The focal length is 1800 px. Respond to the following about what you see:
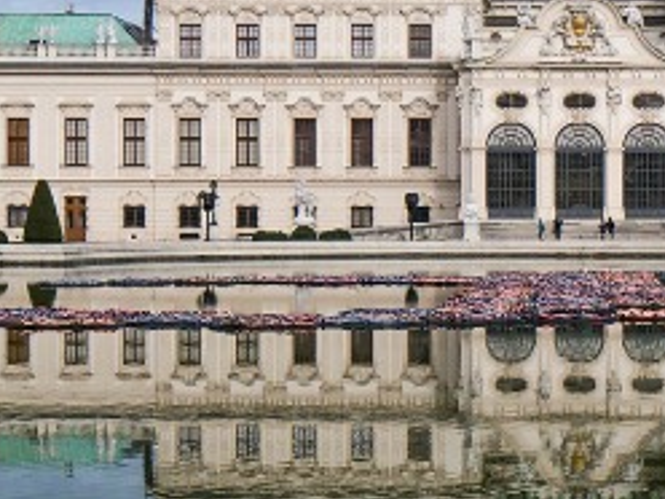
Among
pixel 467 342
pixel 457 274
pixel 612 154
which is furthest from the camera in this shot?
pixel 612 154

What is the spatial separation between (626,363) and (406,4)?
174ft

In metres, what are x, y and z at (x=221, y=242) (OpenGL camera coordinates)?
(-3.91, 0.25, -64.76)

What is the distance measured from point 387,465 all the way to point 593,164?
58.0 meters

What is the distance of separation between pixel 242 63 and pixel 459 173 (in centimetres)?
1077

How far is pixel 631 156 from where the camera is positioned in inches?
2995

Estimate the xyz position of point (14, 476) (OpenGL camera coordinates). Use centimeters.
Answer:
(-333, -239, -1967)

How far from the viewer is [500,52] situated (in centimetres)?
7623

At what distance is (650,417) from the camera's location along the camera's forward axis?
22.4 metres

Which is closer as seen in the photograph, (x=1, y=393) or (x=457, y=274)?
(x=1, y=393)

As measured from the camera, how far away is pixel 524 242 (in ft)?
217

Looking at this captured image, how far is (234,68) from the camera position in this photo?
8048 centimetres

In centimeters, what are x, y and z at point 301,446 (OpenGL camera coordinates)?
(-34, -225, -2090)

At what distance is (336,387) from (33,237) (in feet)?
159

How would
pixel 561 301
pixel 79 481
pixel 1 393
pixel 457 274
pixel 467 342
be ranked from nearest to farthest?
pixel 79 481
pixel 1 393
pixel 467 342
pixel 561 301
pixel 457 274

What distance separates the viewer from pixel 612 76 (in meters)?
75.7

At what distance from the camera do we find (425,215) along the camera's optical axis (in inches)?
3115

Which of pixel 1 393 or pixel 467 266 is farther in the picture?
pixel 467 266

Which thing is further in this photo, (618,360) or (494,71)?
(494,71)

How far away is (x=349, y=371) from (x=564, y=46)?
5056 cm

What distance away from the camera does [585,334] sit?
32.8 metres

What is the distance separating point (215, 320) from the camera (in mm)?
35270

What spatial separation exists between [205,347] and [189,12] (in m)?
51.1
